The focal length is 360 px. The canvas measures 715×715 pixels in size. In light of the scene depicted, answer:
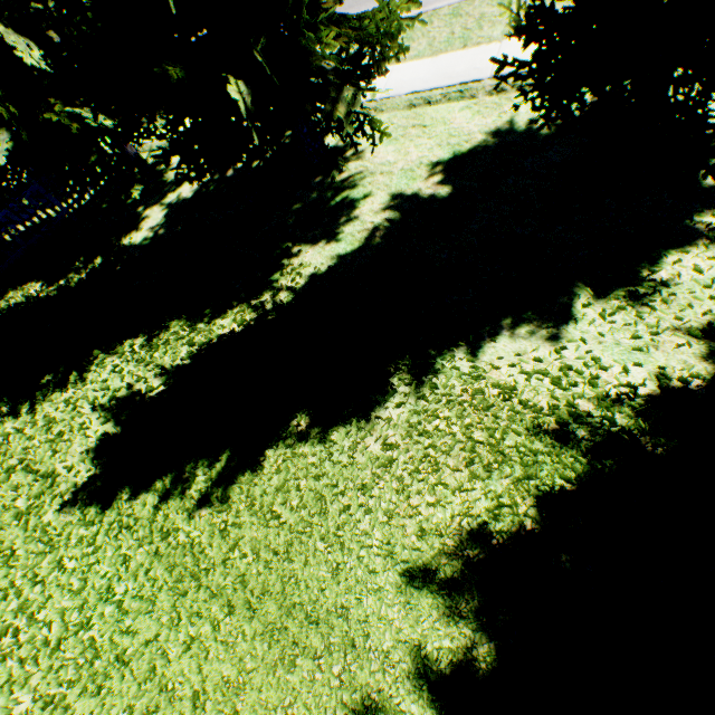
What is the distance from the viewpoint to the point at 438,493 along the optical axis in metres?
3.33

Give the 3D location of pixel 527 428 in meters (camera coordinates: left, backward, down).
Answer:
(-1.60, -3.36, 0.67)

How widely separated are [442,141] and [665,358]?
5.03m

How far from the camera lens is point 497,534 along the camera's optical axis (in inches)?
118

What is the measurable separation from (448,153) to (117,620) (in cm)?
773

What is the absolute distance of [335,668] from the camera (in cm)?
284

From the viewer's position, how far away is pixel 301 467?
151 inches

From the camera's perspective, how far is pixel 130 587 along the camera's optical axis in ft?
12.2

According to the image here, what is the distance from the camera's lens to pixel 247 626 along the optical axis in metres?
3.12

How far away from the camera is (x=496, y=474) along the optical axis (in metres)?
3.24

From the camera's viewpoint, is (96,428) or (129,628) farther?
(96,428)

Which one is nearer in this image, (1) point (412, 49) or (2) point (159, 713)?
(2) point (159, 713)

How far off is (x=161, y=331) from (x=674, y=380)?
689 centimetres

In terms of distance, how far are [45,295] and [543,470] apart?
34.8ft

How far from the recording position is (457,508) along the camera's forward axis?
321 centimetres

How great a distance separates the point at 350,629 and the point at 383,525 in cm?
82

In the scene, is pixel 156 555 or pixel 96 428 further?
pixel 96 428

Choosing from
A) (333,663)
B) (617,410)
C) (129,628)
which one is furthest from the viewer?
(129,628)

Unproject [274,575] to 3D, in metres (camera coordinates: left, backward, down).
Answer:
(0.76, -3.28, 2.01)

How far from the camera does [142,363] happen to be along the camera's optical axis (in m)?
5.71

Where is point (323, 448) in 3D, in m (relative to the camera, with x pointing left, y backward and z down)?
(0.38, -3.95, 1.01)

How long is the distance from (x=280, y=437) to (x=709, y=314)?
4.60m

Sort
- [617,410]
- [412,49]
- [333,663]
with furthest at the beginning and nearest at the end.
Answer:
1. [412,49]
2. [617,410]
3. [333,663]
